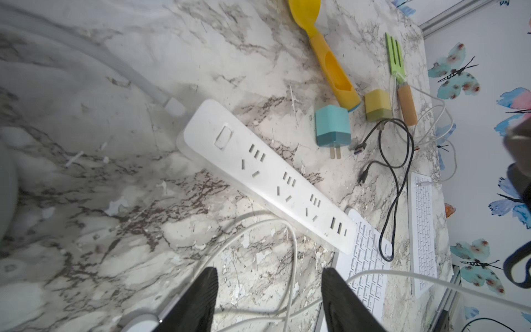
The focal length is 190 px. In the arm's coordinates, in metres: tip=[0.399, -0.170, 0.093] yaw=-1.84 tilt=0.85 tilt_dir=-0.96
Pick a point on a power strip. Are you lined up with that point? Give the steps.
Power strip: at (267, 175)
Where the gripper would land, going straight down: (213, 244)
Offset right in the image ≈ 0.036 m
Offset up in the image ≈ 0.054 m
Image right, in the arm's axes = (cos(yaw), sin(yaw)) = (cos(-1.84), sin(-1.84)) = (-0.266, -0.964)
Image up, in the arm's axes = (-sin(yaw), cos(yaw)) = (0.964, -0.266)
Move = offset right × image right + offset up × image up = 0.036 × (-0.266, -0.964) + 0.054 × (0.964, -0.266) = (0.042, -0.049) m
Goal = tip + move = (0.399, -0.170) + (0.042, -0.049) = (0.441, -0.219) m
Length of the move = √(0.042² + (-0.049)²) = 0.065 m
Lined up (within 0.02 m)? 0.065 ≥ 0.02, so no
